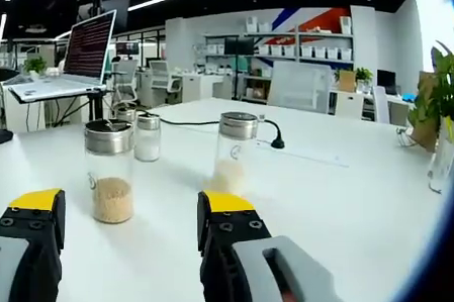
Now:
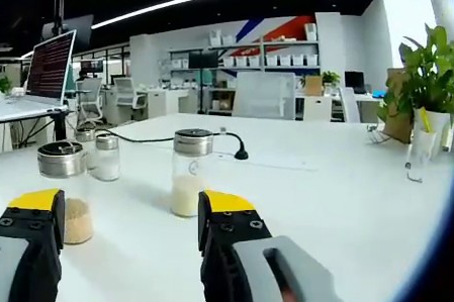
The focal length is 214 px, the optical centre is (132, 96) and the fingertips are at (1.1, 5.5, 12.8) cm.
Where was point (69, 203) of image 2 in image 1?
[111, 183]
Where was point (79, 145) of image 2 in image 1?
[127, 123]
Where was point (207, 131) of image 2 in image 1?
[252, 115]
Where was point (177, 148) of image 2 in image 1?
[223, 131]
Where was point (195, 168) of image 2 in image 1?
[237, 152]
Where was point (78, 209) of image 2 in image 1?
[120, 189]
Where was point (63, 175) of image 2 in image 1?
[110, 152]
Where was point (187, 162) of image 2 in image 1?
[230, 146]
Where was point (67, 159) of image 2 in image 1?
[115, 136]
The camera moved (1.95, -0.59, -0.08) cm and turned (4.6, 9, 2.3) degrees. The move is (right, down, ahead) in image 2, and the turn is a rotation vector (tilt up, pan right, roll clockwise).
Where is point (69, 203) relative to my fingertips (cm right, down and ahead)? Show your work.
In image 1: (111, 183)
Lens distortion: too large to triangulate
Estimated depth ≈ 20.6 cm
Right of the camera ≈ -7.0 cm
Down from the camera ≈ 11.8 cm
Offset = (right, down, depth) - fingertips = (-7.0, 11.8, 20.6) - (1.1, 5.5, 12.8) = (-8.1, 6.3, 7.8) cm
Between the fingers? no
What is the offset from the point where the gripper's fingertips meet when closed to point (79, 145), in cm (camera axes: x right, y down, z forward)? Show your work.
In image 1: (127, 123)
Lens distortion: too large to triangulate
Estimated depth ≈ 23.7 cm
Right of the camera ≈ -6.2 cm
Down from the camera ≈ 5.7 cm
Offset = (right, down, depth) - fingertips = (-6.2, 5.7, 23.7) - (1.1, 5.5, 12.8) = (-7.3, 0.2, 10.9) cm
Between the fingers? no
